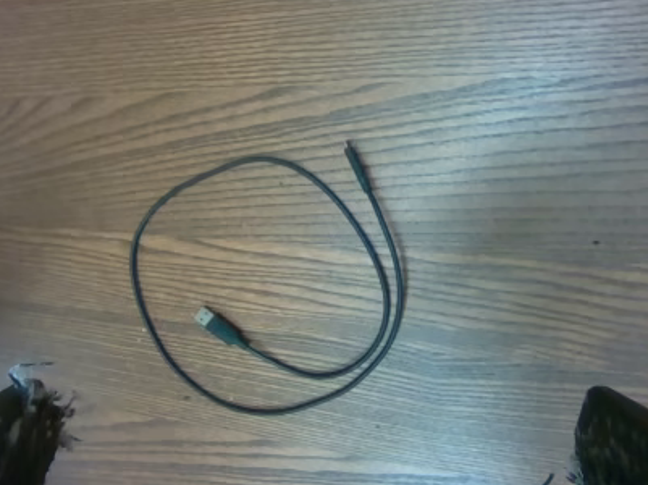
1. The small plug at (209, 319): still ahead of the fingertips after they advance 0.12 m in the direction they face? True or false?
True
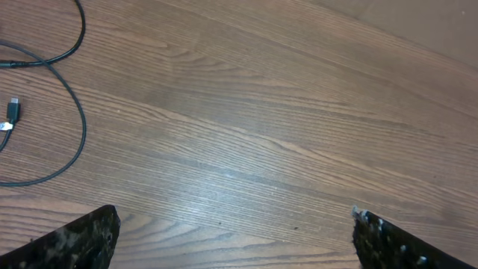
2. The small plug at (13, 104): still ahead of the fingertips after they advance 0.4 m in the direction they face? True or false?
False
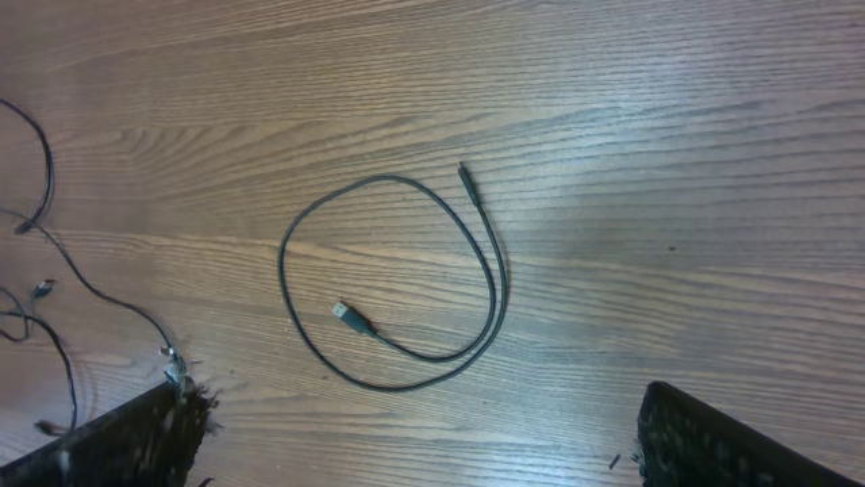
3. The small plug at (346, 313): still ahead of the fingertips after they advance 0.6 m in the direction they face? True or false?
False
